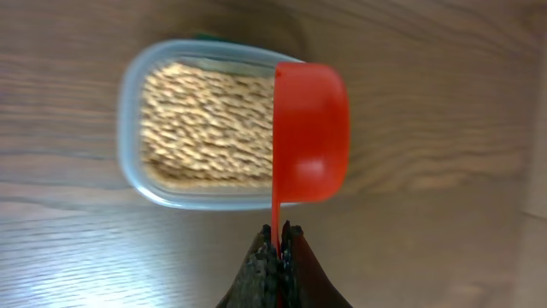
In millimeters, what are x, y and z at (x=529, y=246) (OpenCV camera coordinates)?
(468, 170, 498)

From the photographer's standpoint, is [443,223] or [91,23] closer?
[91,23]

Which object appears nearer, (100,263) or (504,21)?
(100,263)

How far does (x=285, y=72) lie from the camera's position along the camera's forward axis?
0.102 meters

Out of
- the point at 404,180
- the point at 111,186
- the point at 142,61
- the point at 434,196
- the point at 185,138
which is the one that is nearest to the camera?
the point at 142,61

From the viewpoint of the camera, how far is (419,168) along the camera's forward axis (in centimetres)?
37.4

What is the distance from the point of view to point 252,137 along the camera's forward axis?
0.774 ft

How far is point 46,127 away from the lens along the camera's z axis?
21.9 cm

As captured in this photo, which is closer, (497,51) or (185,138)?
(185,138)

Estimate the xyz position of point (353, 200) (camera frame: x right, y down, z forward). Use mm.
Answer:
(101, 59, 339)

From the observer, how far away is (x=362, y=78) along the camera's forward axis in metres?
0.324

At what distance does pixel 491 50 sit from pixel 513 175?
0.210 m

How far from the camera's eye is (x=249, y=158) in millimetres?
236

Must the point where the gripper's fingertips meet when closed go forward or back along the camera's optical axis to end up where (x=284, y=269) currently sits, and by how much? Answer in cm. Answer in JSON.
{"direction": "back", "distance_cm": 2.3}

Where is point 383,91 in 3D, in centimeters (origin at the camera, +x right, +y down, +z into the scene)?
(13.7, -7.5, 33.7)

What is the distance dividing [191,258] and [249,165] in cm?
12.0

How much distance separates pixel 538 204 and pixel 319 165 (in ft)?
2.031

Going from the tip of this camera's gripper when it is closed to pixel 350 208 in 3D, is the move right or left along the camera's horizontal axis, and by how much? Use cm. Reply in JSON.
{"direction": "right", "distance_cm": 9.8}

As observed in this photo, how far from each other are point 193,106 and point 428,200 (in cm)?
34.6

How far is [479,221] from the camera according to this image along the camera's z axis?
1.431 ft

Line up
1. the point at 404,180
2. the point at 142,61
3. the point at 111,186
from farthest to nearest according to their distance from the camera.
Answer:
1. the point at 404,180
2. the point at 111,186
3. the point at 142,61

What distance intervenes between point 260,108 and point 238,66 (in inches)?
1.64

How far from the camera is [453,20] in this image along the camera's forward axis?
1.201 ft

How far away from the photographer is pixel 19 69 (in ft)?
0.683

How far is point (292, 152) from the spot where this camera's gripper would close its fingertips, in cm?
3.6

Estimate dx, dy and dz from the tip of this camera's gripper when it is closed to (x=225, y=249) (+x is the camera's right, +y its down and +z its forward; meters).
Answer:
(-0.047, 0.065, 0.192)

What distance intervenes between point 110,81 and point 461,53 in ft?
1.416
